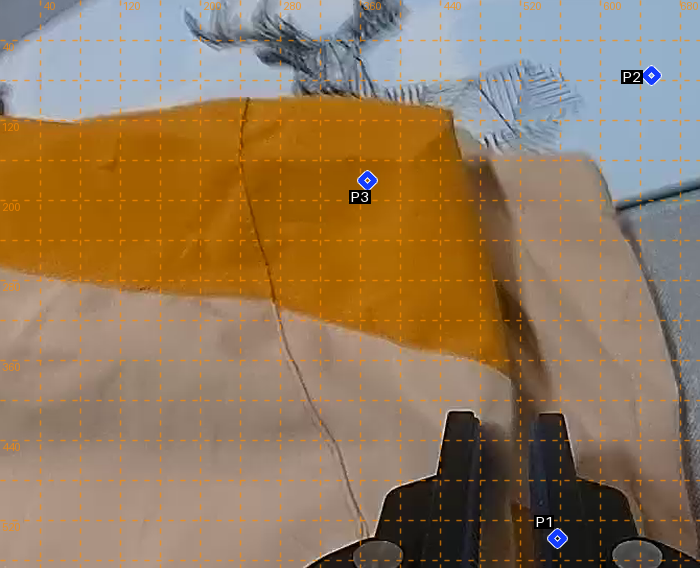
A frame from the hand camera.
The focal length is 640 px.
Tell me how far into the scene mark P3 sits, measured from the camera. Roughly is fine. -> 155 mm or so.
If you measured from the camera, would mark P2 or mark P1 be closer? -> Mark P1 is in front.
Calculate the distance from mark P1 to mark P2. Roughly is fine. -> Roughly 201 mm.
